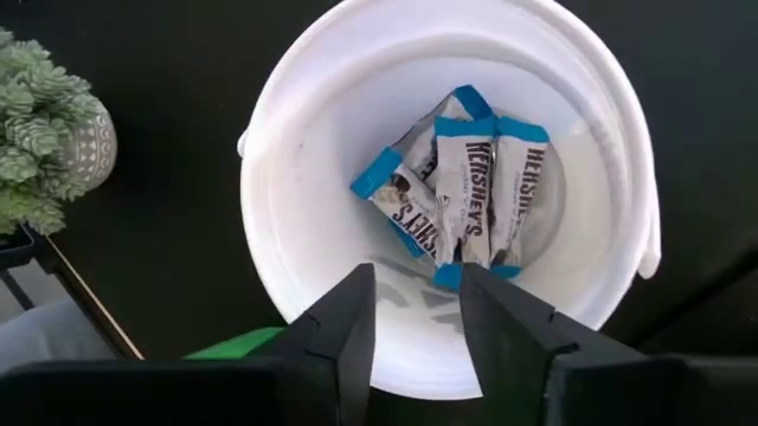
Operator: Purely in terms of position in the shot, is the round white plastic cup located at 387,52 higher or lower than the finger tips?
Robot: higher
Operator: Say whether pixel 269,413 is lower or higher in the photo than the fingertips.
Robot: lower
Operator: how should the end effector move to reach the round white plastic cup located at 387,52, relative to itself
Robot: left by 0.4 inches / up by 2.5 inches / forward by 3.3 inches
